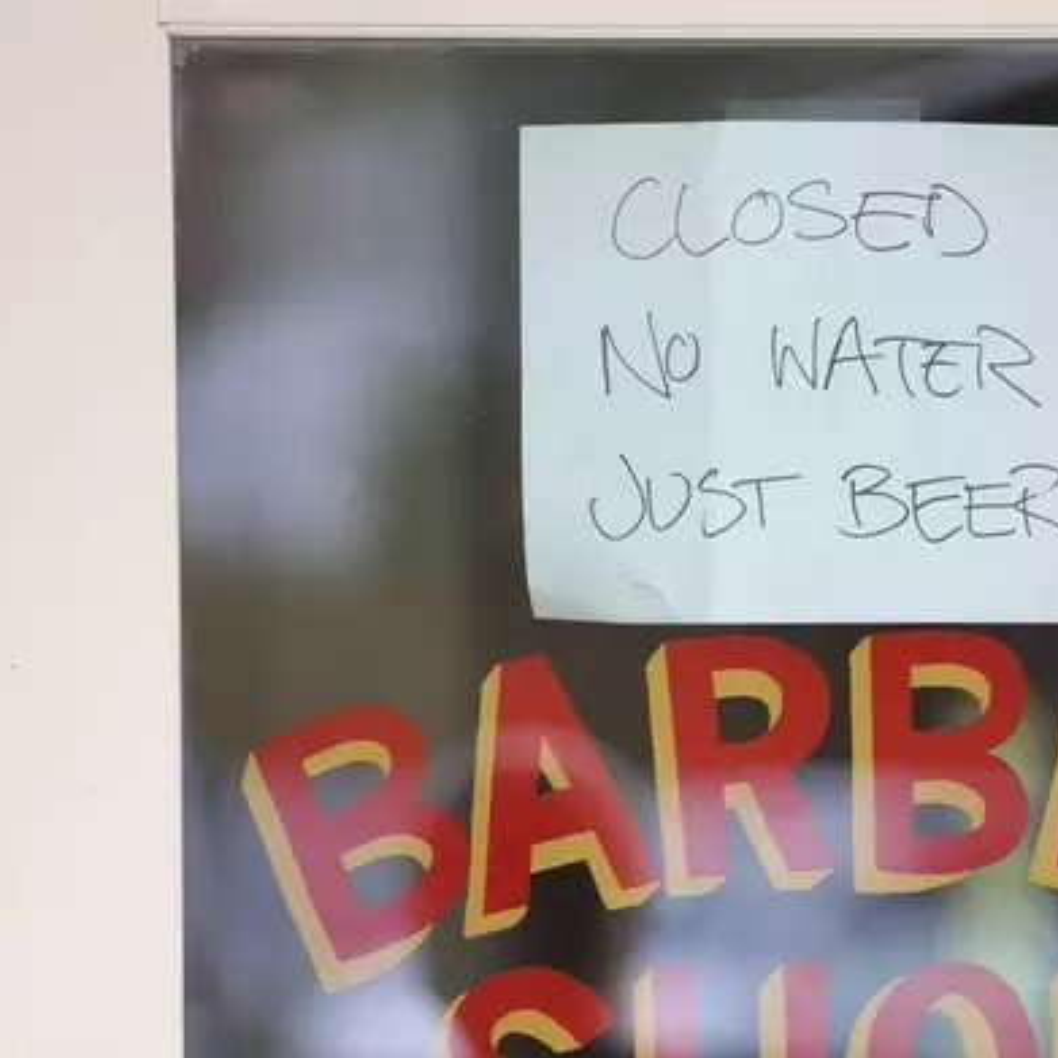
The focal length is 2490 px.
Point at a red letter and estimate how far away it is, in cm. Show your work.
Position in the image: (353, 840)
Edge pixels: (328, 715), (380, 972)
Apparent size = √((380 − 328)² + (972 − 715)²) = 262 px
Actual size ≈ 11.7 cm
Depth = focal length × actual size ÷ apparent size = 2490 × 11.7 ÷ 262 = 111.2 cm
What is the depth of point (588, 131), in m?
1.120
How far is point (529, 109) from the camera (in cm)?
111.9
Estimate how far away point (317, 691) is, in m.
1.110
